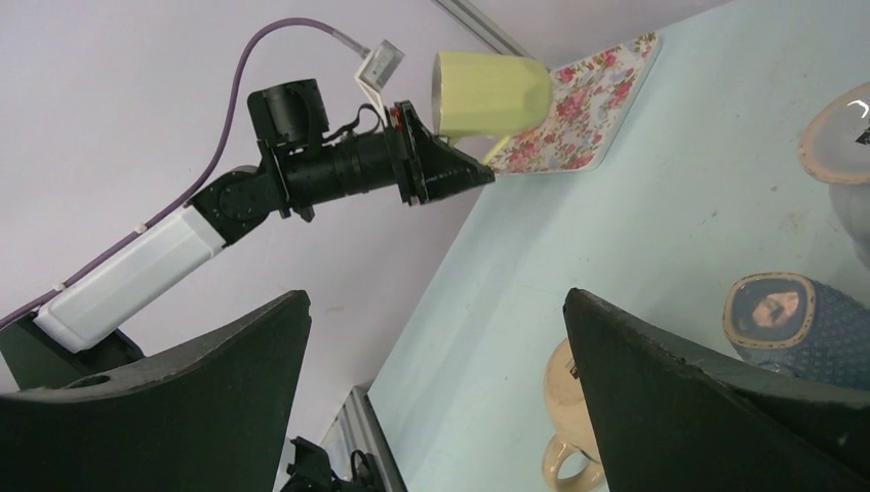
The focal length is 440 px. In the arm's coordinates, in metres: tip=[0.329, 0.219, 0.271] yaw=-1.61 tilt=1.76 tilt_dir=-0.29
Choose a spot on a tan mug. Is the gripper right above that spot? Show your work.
Tan mug: at (571, 441)
Spot straight below the gripper: below the image
Error right in the image ≈ -0.088 m
Error up in the image ≈ 0.065 m
Image right, in the arm's axes = (cos(yaw), sin(yaw)) = (cos(-1.61), sin(-1.61)) = (-0.039, -0.999)
Image up, in the arm's axes = (-sin(yaw), cos(yaw)) = (0.999, -0.039)
Move = error right × image right + error up × image up = -0.088 × (-0.039, -0.999) + 0.065 × (0.999, -0.039) = (0.068, 0.085) m
Goal = tip + move = (0.329, 0.219) + (0.068, 0.085) = (0.397, 0.304) m
Distance to move = √(0.068² + 0.085²) = 0.109 m
Lined up (within 0.02 m)? 0.109 ≥ 0.02, so no
